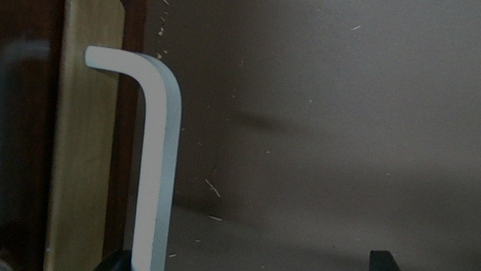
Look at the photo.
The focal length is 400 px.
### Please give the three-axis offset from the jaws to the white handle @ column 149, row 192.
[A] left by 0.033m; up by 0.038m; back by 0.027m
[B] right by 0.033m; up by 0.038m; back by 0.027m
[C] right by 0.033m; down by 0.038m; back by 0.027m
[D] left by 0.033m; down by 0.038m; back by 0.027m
A

